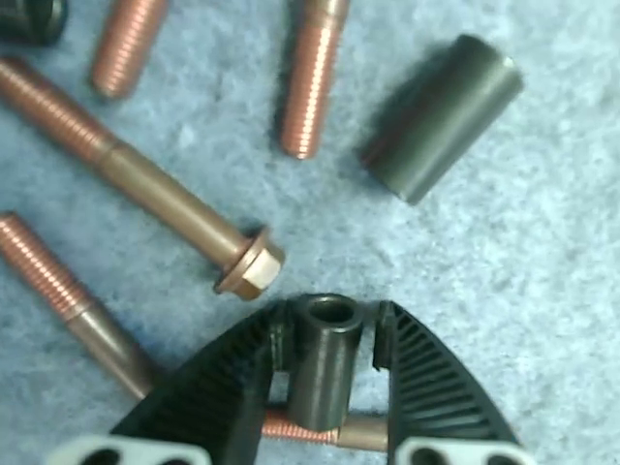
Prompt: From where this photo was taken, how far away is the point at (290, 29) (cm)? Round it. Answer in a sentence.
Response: The z-distance from the camera to the point at (290, 29) is 10 cm.

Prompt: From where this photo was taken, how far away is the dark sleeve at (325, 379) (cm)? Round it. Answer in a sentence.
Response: The z-distance from the camera to the dark sleeve at (325, 379) is 11 cm.

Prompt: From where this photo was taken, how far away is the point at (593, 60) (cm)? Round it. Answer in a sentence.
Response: The z-distance from the camera to the point at (593, 60) is 10 cm.

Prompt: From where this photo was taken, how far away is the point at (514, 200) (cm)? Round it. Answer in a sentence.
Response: The z-distance from the camera to the point at (514, 200) is 11 cm.

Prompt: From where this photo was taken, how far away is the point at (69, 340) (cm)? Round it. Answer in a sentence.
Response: The z-distance from the camera to the point at (69, 340) is 12 cm.

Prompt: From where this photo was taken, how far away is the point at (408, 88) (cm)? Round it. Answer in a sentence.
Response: The z-distance from the camera to the point at (408, 88) is 10 cm.

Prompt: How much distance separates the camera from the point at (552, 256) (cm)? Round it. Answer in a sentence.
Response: From the viewpoint of this photo, the point at (552, 256) is 12 cm away.

